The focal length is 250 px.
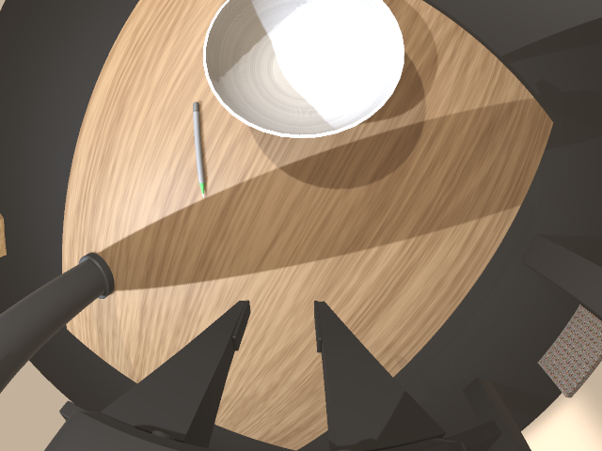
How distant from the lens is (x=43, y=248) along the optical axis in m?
1.219

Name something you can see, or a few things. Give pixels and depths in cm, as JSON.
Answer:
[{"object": "bowl", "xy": [303, 63], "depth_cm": 26.6}, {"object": "pen", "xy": [198, 146], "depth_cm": 29.6}]

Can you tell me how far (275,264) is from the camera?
0.343m

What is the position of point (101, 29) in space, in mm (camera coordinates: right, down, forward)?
(-1163, -1141, 812)

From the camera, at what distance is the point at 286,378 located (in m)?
0.405

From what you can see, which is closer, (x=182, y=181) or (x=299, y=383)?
(x=182, y=181)

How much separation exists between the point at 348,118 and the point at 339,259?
0.599 feet

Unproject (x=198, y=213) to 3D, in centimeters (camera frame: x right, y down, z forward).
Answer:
(-14.0, -1.6, 32.8)

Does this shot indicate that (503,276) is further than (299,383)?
Yes

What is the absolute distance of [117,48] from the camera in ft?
0.854

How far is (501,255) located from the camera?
1064 mm

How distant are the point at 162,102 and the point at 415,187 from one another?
0.365 m

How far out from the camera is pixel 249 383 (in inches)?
16.39

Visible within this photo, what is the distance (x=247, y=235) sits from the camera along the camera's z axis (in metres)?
0.333

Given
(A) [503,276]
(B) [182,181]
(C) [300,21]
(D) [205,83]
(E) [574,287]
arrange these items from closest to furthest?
(C) [300,21]
(D) [205,83]
(B) [182,181]
(E) [574,287]
(A) [503,276]

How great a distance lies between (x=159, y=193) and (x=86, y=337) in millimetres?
491

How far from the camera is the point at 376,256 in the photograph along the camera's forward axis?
1.091 feet

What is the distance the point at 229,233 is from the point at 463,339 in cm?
156.9
